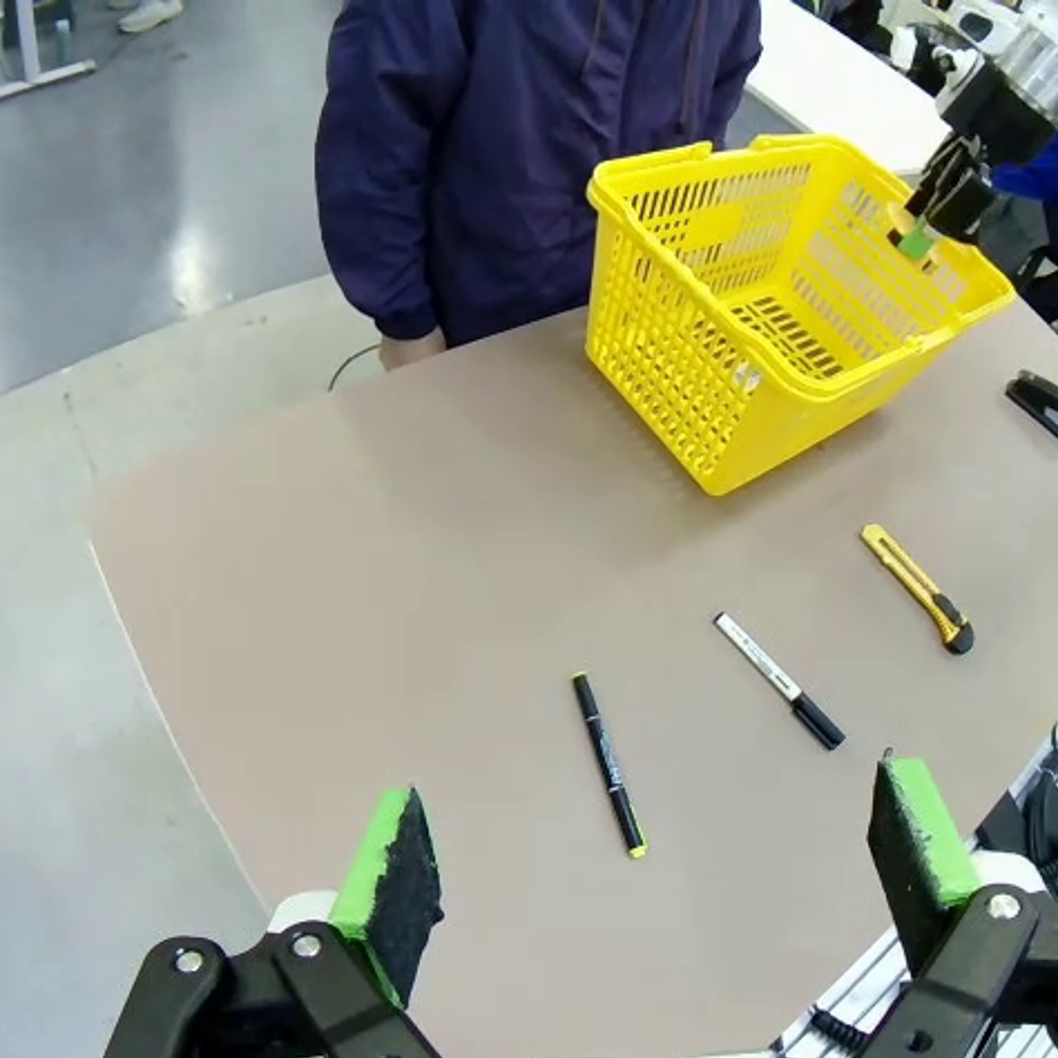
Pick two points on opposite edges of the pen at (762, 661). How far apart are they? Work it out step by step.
Physical size ≈ 13.8 cm
Edge pixels: (719, 614), (838, 745)
Size in the image = √((838 - 719)² + (745 - 614)²) = 177 px
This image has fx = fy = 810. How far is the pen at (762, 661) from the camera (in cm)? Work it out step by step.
Depth = focal length · physical size / size in the image = 810 · 13.8 / 177 = 63.2 cm
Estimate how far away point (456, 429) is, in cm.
65.0
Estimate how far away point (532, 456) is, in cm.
65.7
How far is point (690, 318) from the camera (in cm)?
56.3
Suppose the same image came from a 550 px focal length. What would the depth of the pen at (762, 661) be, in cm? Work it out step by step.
Depth = focal length · physical size / size in the image = 550 · 13.8 / 177 = 42.9 cm
